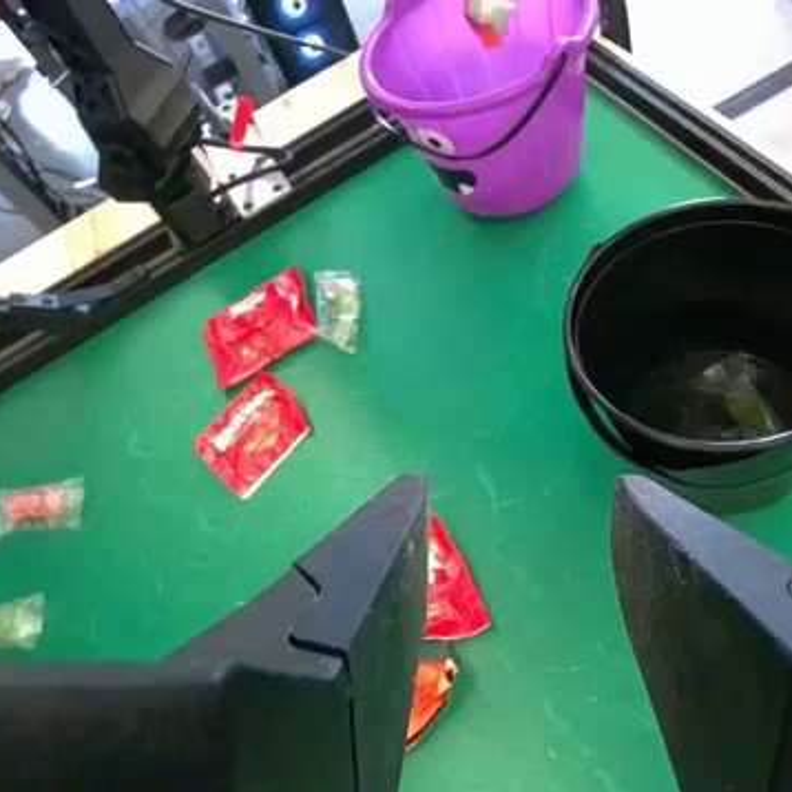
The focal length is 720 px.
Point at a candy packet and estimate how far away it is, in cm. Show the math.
Location: (264, 324)
Edge pixels: (212, 357), (306, 299)
Size in pixels = √((306 − 212)² + (357 − 299)²) = 110 px
True size ≈ 8.8 cm
Depth = focal length × true size ÷ size in pixels = 720 × 8.8 ÷ 110 = 57.6 cm
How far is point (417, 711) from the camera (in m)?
0.377
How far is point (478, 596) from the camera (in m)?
0.411
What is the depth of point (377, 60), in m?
0.525
